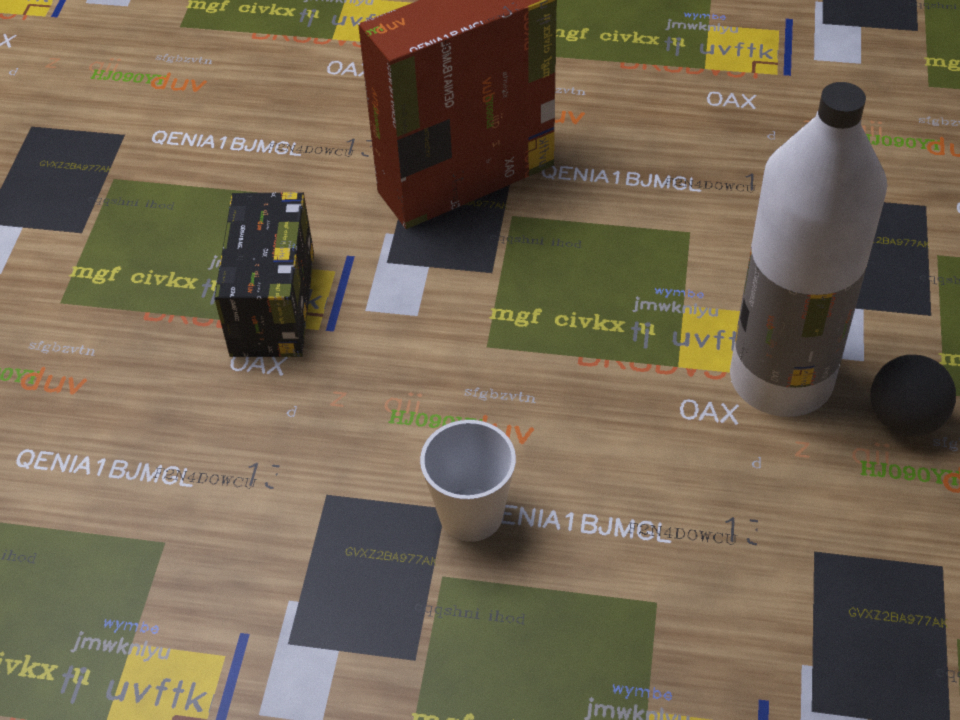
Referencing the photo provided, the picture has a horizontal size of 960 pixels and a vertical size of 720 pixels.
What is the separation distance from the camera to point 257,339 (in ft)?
4.11

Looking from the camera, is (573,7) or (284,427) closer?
(284,427)

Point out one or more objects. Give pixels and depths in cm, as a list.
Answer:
- box [265, 275]: 122.3 cm
- bottle [808, 258]: 106.7 cm

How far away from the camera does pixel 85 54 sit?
5.017 feet

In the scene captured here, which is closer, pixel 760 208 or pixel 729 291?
pixel 760 208

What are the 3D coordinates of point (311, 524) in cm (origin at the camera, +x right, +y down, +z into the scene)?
(-13.4, 13.1, 116.5)

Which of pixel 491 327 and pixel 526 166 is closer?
pixel 491 327

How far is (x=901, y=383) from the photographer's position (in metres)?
1.16

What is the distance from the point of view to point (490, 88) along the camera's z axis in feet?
4.22

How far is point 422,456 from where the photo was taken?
3.632ft

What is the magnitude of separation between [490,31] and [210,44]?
41.8cm

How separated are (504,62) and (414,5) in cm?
9.2

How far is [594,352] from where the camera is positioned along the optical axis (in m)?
1.26

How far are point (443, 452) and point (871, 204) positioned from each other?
14.54 inches

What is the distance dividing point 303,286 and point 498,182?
22.5cm

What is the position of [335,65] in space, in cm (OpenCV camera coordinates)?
(-14.9, -30.3, 150.8)

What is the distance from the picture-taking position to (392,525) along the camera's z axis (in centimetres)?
116.2

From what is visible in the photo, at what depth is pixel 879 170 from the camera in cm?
104.4
